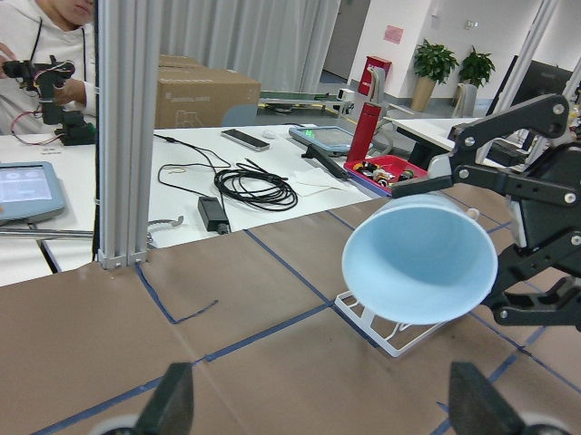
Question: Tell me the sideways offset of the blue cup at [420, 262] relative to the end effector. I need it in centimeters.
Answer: Right 8.3 centimetres.

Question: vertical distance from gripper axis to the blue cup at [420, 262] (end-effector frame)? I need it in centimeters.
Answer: Up 0.7 centimetres.

